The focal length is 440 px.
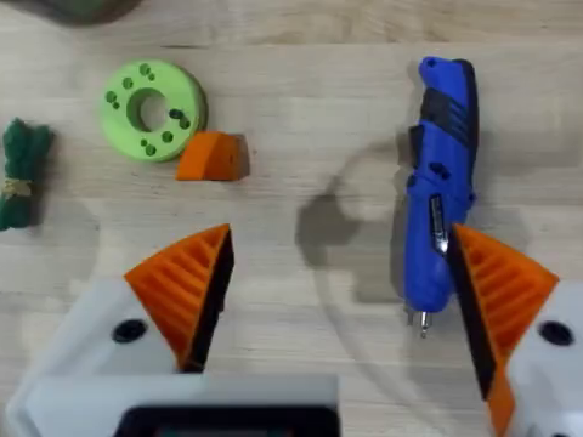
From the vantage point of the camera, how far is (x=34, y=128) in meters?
0.434

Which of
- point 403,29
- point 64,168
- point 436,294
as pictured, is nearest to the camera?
point 436,294

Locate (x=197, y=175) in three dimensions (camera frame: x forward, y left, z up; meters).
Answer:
(0.320, 0.066, 0.031)

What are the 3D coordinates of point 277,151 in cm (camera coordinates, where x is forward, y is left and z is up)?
(39.6, 1.2, 6.0)

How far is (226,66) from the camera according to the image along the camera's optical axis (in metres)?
0.398

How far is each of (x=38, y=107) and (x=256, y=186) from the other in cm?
21.8

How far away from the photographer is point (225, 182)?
40.6cm

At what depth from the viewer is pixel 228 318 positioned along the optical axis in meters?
0.418

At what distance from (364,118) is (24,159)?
12.03 inches

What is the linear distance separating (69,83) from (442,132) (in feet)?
1.105

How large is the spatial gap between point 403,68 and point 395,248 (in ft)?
0.511

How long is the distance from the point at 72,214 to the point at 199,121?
15.4 cm

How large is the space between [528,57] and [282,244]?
0.867 ft

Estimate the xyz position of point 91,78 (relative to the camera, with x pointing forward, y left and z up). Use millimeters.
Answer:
(420, 181, 128)

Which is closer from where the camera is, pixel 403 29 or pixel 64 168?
pixel 403 29

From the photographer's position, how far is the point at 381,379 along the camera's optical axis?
0.398m

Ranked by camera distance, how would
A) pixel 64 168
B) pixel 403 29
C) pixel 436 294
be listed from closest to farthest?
pixel 436 294 → pixel 403 29 → pixel 64 168

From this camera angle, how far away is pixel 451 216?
33.6cm

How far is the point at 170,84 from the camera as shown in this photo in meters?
0.387

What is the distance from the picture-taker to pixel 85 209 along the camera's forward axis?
0.433 metres

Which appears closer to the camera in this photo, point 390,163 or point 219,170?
point 219,170

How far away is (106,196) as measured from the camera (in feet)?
1.404
